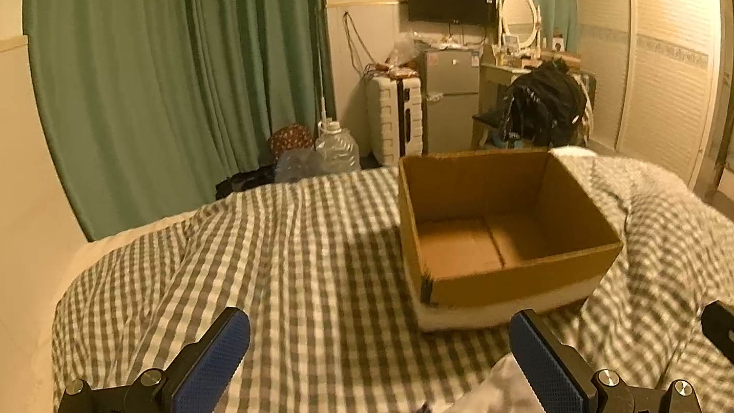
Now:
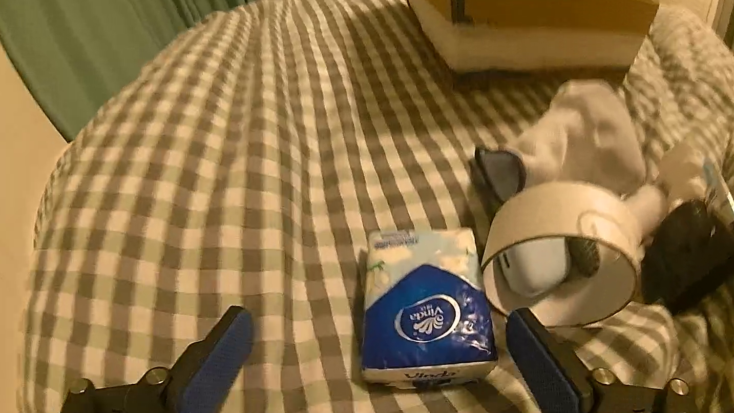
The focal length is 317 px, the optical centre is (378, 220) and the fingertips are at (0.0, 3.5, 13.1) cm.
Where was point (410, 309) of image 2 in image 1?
out of view
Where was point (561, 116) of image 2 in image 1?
[488, 394]
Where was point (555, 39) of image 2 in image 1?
[511, 305]
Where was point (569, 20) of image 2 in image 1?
[526, 291]
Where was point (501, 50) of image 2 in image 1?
[461, 319]
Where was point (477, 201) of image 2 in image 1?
out of view
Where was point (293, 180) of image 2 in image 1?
out of view
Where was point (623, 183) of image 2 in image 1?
out of view
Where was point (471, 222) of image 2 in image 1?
out of view
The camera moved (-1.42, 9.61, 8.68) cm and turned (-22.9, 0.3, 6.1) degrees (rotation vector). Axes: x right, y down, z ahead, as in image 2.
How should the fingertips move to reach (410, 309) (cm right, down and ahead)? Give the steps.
In image 1: out of view, so can't triangulate
Depth by eye ≈ 12.1 cm
Right of the camera = (x - centre x) × depth / focal length = (410 - 378) × 12.1 / 317 = 1.2 cm
Down from the camera = (y - centre y) × depth / focal length = (309 - 220) × 12.1 / 317 = 3.4 cm
From the fingertips = (right, down, depth) - fingertips = (1.2, 3.4, 12.1) - (0.0, 3.5, 13.1) = (1.2, -0.1, -1.0) cm
Would closing now pinch that exact spot? yes
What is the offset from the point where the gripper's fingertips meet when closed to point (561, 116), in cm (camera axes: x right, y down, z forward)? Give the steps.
In image 1: (488, 394)
Lens distortion: too large to triangulate
Depth by eye ≈ 15.7 cm
Right of the camera ≈ 10.9 cm
Down from the camera ≈ -6.2 cm
From the fingertips = (right, down, depth) - fingertips = (10.9, -6.2, 15.7) - (0.0, 3.5, 13.1) = (10.9, -9.7, 2.6) cm
Would closing now pinch that exact spot? no
